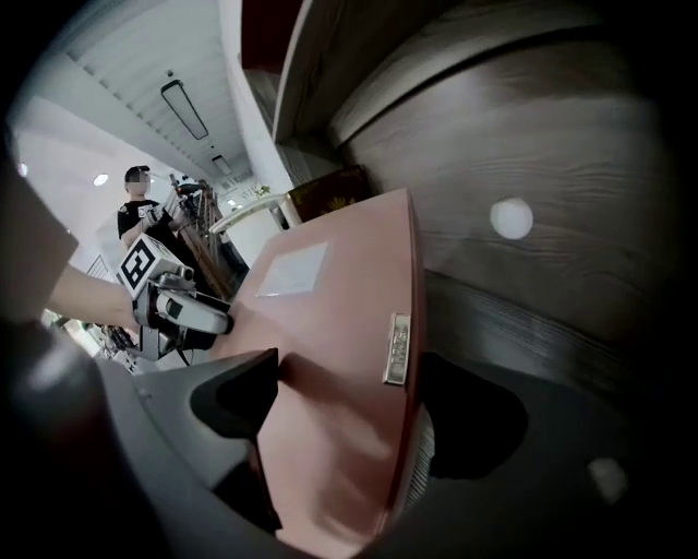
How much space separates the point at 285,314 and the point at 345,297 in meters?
0.047

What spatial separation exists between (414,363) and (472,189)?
207 millimetres

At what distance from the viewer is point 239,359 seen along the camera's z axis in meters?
0.063

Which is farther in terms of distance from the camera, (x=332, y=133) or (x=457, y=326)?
(x=332, y=133)

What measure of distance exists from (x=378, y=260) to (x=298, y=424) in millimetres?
102

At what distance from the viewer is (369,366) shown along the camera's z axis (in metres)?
0.069

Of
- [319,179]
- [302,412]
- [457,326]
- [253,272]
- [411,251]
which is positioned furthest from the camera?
[319,179]

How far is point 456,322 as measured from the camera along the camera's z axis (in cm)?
19.5

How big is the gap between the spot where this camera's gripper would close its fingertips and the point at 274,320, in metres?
0.051

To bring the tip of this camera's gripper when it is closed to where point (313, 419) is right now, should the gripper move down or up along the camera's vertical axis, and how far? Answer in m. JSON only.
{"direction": "down", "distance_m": 0.018}

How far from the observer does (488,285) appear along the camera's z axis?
0.199 meters

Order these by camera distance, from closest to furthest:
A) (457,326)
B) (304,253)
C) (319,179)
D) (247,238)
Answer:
1. (304,253)
2. (457,326)
3. (319,179)
4. (247,238)

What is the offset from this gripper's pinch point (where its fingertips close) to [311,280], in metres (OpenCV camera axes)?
(-0.019, -0.049, 0.007)

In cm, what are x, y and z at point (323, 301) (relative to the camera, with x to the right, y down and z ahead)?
(-1.6, 1.8, 10.1)

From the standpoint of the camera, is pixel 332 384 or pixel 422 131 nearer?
pixel 332 384

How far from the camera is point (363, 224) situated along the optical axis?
4.70 inches

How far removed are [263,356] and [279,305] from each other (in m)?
0.047

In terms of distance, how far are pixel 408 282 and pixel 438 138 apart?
0.197 metres

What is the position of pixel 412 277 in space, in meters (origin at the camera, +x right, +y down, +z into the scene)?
(0.035, 0.002, 0.086)

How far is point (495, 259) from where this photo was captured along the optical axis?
0.570ft

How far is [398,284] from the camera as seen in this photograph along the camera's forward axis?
3.44 inches

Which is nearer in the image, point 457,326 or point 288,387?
point 288,387

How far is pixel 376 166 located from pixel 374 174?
1.8cm

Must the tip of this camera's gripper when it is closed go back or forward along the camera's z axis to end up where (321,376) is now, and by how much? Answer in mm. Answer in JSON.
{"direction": "back", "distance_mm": 31}

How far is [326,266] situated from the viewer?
113 millimetres

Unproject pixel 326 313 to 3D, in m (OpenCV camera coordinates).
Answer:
(-0.013, 0.024, 0.097)

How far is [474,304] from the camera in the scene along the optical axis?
20.2cm
